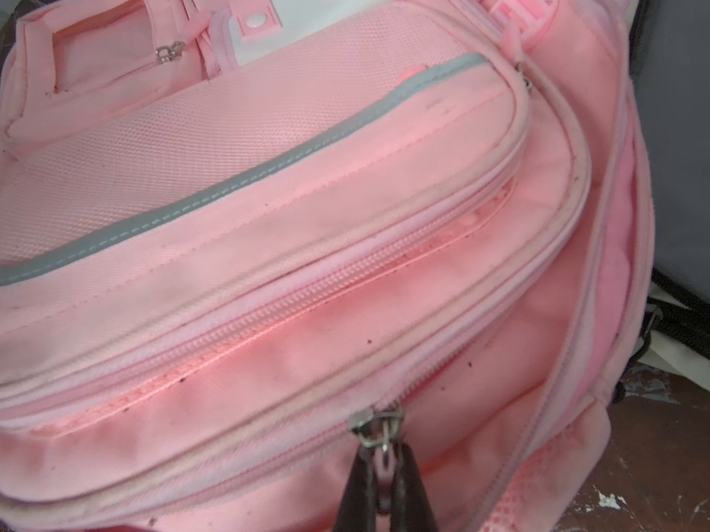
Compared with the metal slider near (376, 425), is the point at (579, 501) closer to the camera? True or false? false
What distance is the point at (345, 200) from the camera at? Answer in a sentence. Along the camera's viewing axis, the point at (345, 200) is 98 mm out.
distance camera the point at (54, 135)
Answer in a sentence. The point at (54, 135) appears at a camera distance of 180 mm.
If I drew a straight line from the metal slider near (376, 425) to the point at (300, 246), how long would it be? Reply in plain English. Straight-line distance, the metal slider near (376, 425) to the point at (300, 246): 50 mm.
